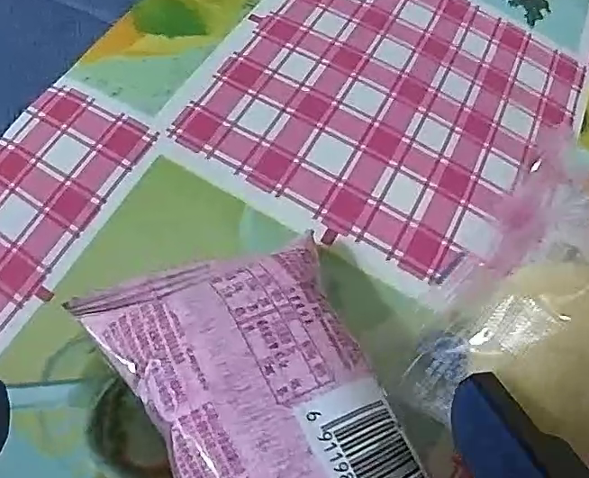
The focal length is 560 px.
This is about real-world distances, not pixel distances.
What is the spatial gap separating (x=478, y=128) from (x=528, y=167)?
0.02 m

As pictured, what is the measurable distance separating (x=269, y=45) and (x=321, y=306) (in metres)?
0.11

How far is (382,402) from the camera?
0.362ft

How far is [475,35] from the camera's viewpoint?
0.20 metres

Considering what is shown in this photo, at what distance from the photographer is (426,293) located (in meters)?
0.16

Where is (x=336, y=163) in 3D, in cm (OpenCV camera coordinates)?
(1.3, -2.4, 17.3)

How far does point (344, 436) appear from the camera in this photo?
102mm

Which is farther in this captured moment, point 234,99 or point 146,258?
point 234,99

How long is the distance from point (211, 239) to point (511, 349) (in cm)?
8.8

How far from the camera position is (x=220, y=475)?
0.10m

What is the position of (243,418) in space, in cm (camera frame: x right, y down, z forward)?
(-0.9, 3.4, 10.2)

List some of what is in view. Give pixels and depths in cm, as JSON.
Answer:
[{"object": "pink packet", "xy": [284, 441], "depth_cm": 10.0}]

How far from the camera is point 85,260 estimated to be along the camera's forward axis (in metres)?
0.15

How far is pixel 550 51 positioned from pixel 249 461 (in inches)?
7.80

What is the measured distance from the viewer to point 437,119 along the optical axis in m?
0.19

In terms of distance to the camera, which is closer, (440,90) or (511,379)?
(511,379)

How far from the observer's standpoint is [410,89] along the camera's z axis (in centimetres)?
19.0

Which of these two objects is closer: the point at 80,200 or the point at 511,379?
the point at 511,379
